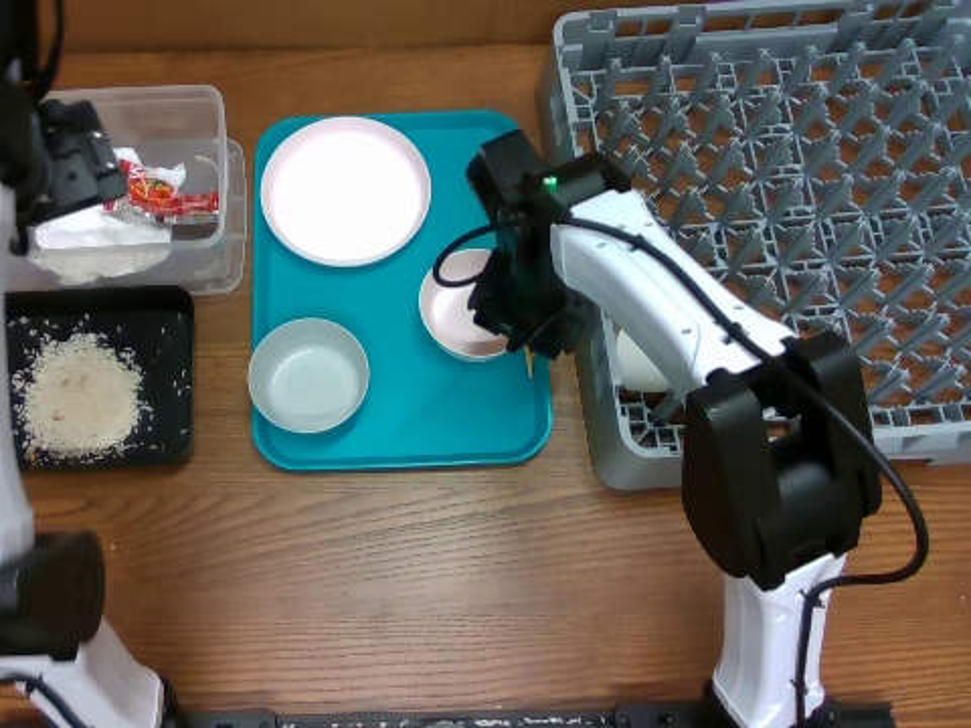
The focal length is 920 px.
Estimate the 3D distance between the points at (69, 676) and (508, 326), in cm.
45.4
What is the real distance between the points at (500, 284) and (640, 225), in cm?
23.1
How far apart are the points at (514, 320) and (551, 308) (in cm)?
4.7
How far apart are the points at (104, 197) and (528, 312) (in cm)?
35.2
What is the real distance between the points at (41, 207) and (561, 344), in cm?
43.3
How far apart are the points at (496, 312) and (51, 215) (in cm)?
38.1
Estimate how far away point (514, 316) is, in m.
0.796
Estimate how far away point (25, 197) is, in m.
0.539
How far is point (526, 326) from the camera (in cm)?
80.0
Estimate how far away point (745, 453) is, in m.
0.487
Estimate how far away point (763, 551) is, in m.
0.511
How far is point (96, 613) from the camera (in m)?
0.504
